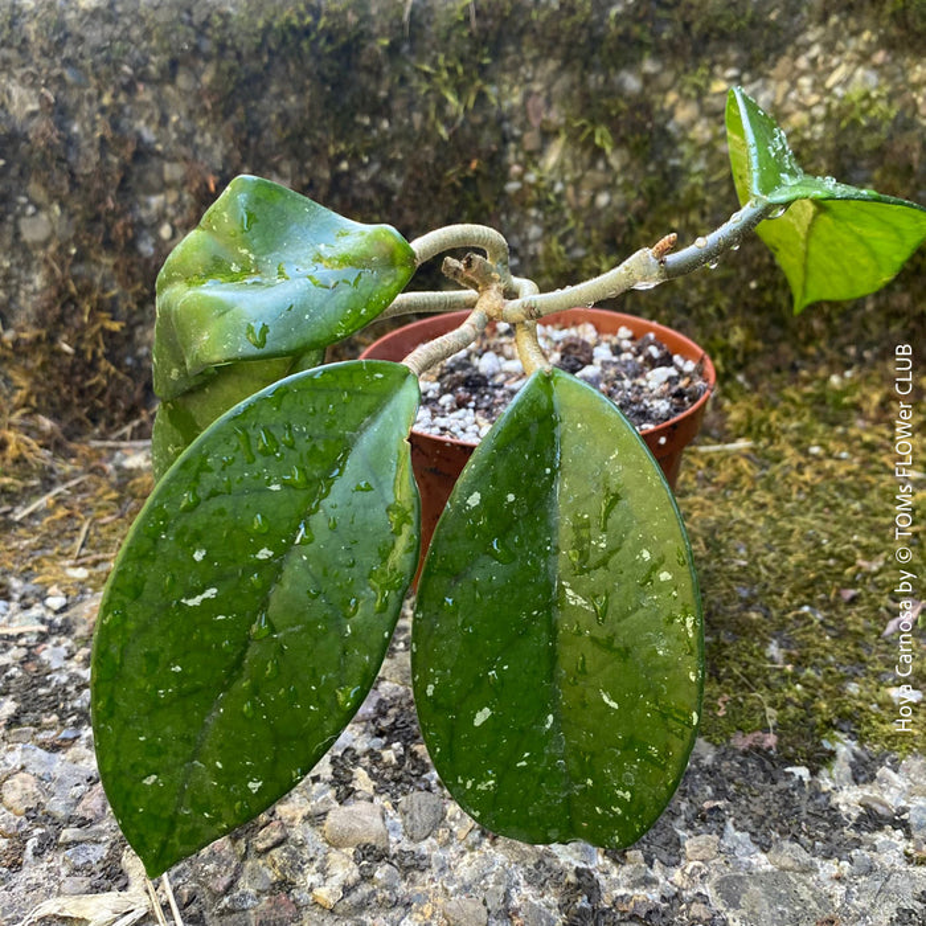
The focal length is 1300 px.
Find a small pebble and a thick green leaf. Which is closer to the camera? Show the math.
Small pebble: at (356, 826), depth ≈ 29.9 cm
Thick green leaf: at (255, 603), depth ≈ 24.3 cm
Comparison: 24.3 < 29.9
Answer: thick green leaf
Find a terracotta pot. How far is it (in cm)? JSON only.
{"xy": [455, 454], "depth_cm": 31.1}
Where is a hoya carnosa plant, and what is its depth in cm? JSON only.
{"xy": [343, 525], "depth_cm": 24.5}
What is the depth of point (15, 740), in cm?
31.5
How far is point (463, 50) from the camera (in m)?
0.394
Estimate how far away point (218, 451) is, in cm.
24.2
